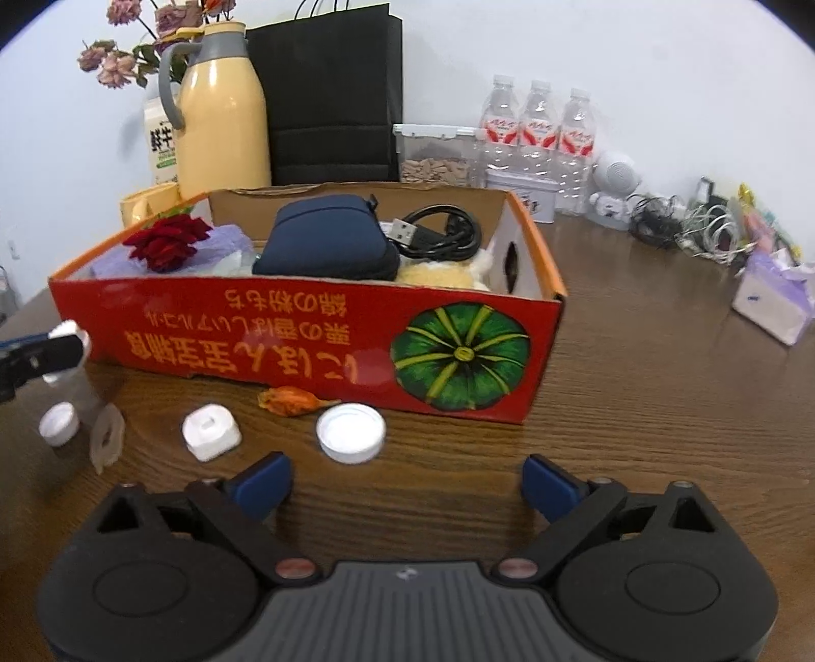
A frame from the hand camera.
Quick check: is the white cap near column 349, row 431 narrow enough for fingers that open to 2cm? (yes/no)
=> no
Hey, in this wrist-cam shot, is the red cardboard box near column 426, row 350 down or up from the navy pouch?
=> down
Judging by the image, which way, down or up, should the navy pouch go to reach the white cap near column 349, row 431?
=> down
